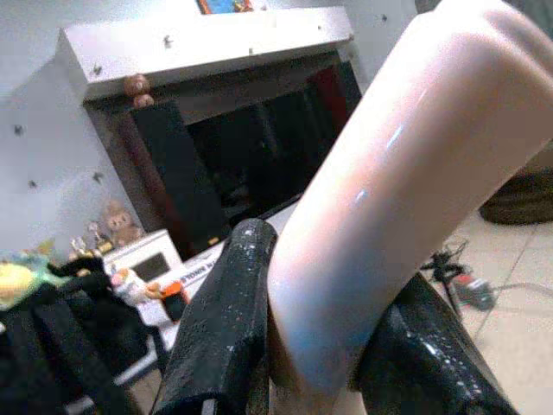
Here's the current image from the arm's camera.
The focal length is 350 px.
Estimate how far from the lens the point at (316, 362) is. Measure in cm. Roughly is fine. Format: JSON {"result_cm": 6}
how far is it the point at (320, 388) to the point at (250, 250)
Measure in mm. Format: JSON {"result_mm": 29}
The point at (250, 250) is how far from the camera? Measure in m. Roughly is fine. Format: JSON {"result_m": 0.07}
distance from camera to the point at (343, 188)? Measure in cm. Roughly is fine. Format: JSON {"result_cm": 6}
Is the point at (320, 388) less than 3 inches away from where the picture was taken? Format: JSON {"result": true}
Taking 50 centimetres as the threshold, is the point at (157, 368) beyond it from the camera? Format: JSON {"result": true}
